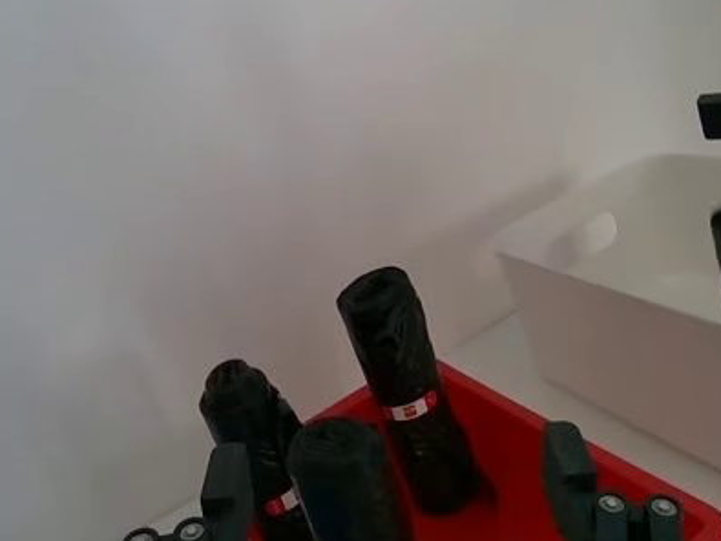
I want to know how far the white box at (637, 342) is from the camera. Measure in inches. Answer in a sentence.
The white box at (637, 342) lies at roughly 16.8 inches from the camera.

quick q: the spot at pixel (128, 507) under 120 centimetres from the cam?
yes

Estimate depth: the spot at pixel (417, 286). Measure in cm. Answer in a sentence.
From the viewpoint of this photo, the spot at pixel (417, 286) is 60.9 centimetres away.

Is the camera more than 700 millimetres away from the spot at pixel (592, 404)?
no

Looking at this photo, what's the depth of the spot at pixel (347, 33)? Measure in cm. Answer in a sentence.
From where the picture was taken, the spot at pixel (347, 33) is about 52.8 centimetres away.

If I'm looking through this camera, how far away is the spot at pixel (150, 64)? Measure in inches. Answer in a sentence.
Relative to the camera, the spot at pixel (150, 64) sits at a depth of 18.5 inches.

